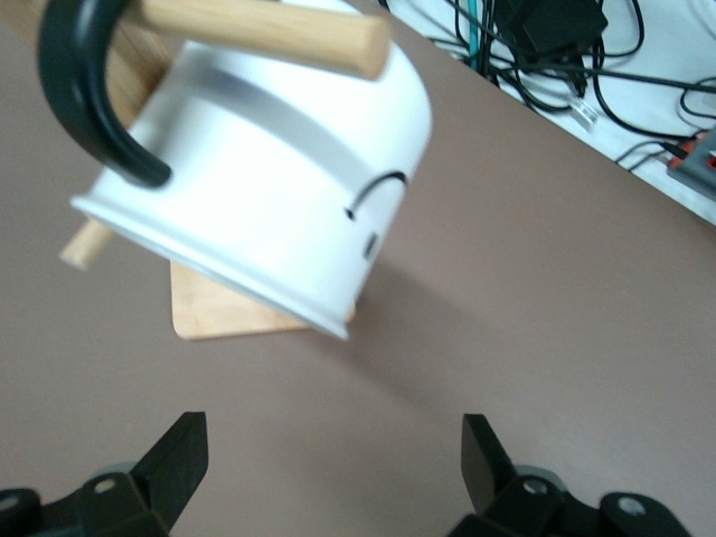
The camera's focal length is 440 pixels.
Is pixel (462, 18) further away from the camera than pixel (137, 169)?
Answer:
yes
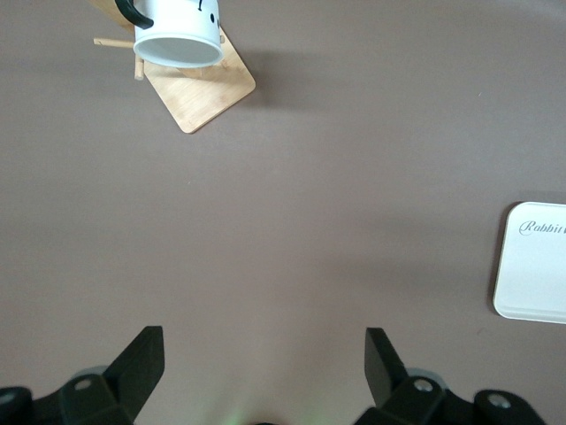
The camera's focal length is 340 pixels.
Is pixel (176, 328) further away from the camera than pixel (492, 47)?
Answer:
yes
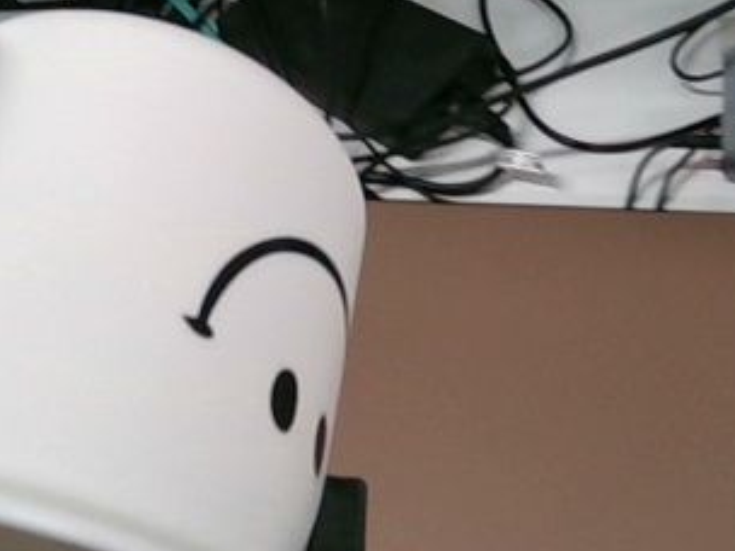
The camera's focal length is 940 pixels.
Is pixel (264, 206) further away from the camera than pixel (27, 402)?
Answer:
yes
